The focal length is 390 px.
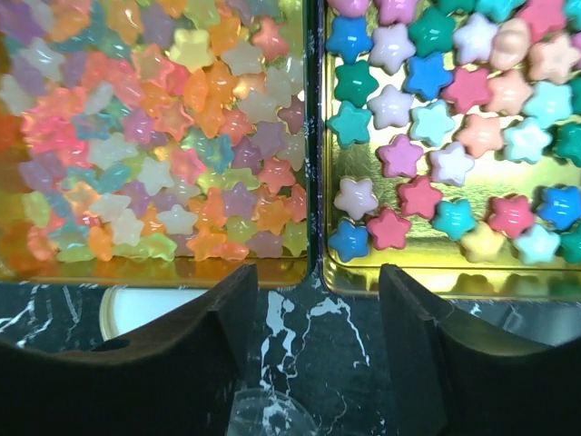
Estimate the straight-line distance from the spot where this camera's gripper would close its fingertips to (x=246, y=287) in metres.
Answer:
0.028

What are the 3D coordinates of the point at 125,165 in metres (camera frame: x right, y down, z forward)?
(-0.092, -0.029, 0.229)

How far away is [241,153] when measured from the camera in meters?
0.220

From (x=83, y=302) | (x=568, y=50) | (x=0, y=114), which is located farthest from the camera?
(x=83, y=302)

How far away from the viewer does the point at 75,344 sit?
276 millimetres

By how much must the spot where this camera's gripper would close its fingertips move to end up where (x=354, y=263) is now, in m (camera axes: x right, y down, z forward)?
(0.026, 0.005, 0.072)

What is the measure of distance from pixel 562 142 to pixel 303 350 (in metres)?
0.191

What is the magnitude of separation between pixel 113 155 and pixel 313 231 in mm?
120

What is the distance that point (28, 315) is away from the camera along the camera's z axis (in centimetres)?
27.6

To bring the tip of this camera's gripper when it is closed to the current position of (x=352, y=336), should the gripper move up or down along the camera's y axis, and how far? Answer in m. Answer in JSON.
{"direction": "down", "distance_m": 0.055}

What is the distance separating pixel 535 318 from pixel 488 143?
11.5 cm

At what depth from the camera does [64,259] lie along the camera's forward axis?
0.235m

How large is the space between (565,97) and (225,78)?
175 millimetres

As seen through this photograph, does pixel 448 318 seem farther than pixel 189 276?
No

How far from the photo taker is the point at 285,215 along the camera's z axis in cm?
22.2

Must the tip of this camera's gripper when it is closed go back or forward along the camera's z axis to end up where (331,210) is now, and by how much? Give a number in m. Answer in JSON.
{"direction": "forward", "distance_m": 0.072}

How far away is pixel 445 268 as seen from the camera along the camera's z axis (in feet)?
0.717

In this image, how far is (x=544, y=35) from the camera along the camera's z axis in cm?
18.3

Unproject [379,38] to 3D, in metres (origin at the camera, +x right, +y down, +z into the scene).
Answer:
(0.045, -0.090, 0.194)

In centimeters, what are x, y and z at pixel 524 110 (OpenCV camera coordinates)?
(12.0, -5.5, 19.3)

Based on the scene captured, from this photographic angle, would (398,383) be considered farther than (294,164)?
No

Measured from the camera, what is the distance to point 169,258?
9.13 inches

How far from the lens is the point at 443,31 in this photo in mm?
189

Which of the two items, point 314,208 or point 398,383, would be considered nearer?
point 398,383

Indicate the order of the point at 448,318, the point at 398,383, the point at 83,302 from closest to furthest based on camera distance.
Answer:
the point at 448,318 < the point at 398,383 < the point at 83,302

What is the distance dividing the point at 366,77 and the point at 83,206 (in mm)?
173

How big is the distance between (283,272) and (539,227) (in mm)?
141
